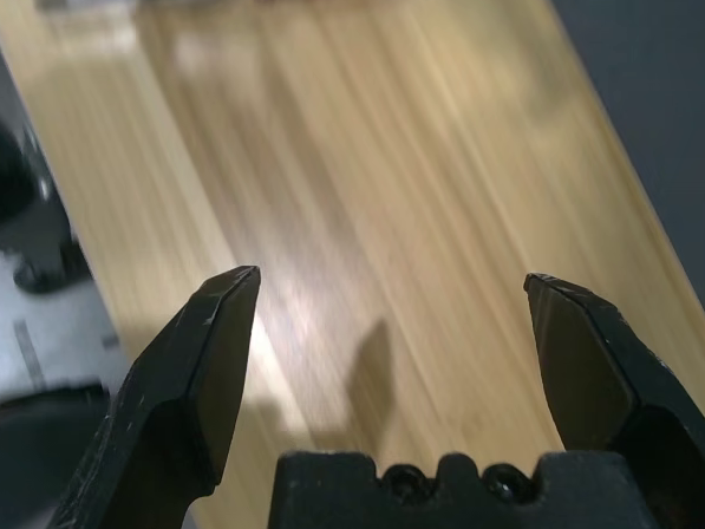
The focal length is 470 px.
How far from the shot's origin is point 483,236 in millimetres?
237

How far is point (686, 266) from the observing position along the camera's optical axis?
0.862ft

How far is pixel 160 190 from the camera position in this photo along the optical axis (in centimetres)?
20.3

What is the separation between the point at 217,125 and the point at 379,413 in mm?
149

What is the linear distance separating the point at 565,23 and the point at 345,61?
0.143 metres

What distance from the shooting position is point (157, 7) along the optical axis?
221 millimetres

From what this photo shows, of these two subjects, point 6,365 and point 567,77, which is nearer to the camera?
point 567,77

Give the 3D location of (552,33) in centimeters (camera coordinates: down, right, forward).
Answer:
(-14.0, 12.1, 28.1)

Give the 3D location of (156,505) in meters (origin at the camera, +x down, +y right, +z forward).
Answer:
(0.039, -0.032, 0.076)

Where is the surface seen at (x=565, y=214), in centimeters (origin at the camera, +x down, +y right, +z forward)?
(-2.7, 11.5, 25.2)

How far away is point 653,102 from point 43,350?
0.797 m

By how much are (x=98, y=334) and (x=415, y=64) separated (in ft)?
2.221

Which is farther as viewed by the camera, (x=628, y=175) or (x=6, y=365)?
(x=6, y=365)

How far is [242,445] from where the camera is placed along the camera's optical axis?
18.9 centimetres

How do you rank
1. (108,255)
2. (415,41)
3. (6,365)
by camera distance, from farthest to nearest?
1. (6,365)
2. (415,41)
3. (108,255)

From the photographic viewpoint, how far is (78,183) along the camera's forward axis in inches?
7.70

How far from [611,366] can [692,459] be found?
0.063ft

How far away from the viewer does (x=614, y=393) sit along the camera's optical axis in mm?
83

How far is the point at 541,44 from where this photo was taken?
0.276 metres

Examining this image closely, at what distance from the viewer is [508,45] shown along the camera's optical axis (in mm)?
270

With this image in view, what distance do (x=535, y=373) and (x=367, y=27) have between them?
0.651ft

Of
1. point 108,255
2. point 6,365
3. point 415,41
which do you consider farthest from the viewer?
point 6,365

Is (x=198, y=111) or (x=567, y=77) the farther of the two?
(x=567, y=77)
